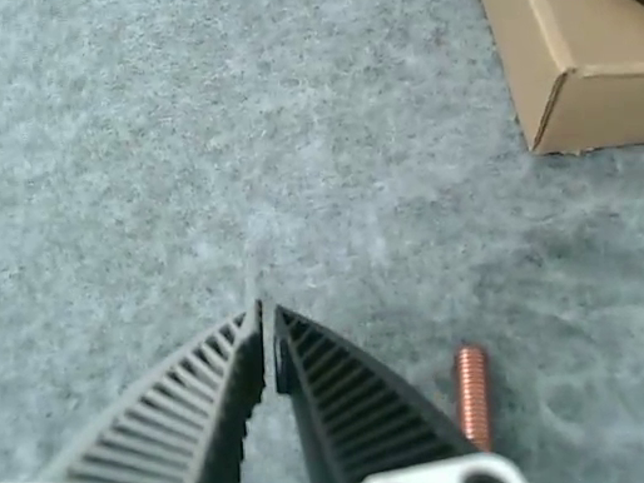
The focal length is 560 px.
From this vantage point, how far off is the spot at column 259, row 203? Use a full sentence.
The z-distance from the camera to the spot at column 259, row 203 is 187mm.
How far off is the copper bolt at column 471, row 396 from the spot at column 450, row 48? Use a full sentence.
Measured in 3D, the distance from the spot at column 450, row 48 to the copper bolt at column 471, row 396 is 128mm.
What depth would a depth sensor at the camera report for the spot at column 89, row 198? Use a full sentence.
The spot at column 89, row 198 has a depth from the camera of 190mm.
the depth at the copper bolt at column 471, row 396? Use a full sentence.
Seen from the camera, the copper bolt at column 471, row 396 lies at a depth of 152mm.
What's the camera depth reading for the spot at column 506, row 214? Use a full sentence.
The scene depth at the spot at column 506, row 214 is 180mm.
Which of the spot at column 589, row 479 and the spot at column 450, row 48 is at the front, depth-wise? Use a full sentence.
In the depth comparison of the spot at column 589, row 479 and the spot at column 450, row 48, the closer one is the spot at column 589, row 479.
